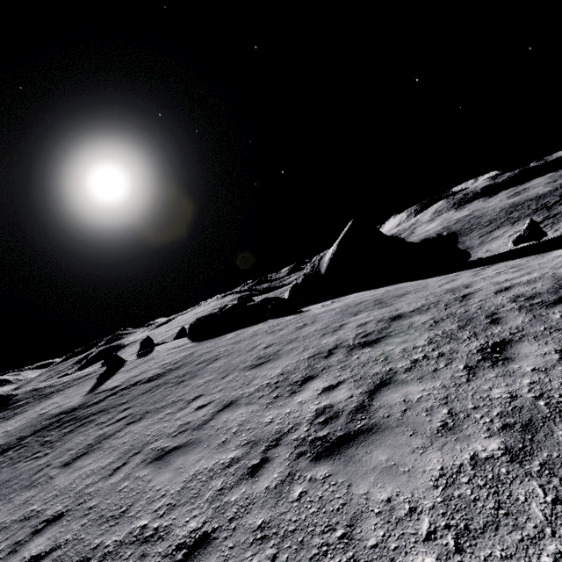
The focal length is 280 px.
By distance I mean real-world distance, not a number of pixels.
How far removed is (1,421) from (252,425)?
2413 cm

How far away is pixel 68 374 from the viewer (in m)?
55.1

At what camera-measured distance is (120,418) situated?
33.5 feet

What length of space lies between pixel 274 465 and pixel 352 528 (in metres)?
1.72

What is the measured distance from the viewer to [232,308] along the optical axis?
27.7 metres

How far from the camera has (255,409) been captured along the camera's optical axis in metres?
6.61

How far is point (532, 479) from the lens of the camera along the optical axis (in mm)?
2734

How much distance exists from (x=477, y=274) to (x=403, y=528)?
39.2 ft

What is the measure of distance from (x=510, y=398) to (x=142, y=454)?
24.6 ft

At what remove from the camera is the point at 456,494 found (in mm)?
2891

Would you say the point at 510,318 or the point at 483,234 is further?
the point at 483,234

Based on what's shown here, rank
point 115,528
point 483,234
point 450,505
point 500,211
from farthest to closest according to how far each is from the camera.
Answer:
1. point 500,211
2. point 483,234
3. point 115,528
4. point 450,505

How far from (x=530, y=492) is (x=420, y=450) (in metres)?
1.14

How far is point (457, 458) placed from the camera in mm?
3279

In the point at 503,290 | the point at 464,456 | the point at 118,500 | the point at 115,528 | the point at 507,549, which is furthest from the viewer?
the point at 503,290

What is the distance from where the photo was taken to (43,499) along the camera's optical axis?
652cm

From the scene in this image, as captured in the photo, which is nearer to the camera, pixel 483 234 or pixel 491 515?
pixel 491 515

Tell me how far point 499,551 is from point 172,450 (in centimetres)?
603

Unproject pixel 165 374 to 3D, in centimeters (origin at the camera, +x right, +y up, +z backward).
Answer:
(-589, -477, -1434)

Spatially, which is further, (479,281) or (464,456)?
(479,281)

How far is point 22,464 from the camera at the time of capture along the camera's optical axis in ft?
31.3

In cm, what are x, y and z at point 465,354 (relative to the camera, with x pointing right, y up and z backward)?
(356, -141, -541)

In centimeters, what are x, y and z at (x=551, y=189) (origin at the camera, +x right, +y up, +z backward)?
(5495, 1861, -5700)
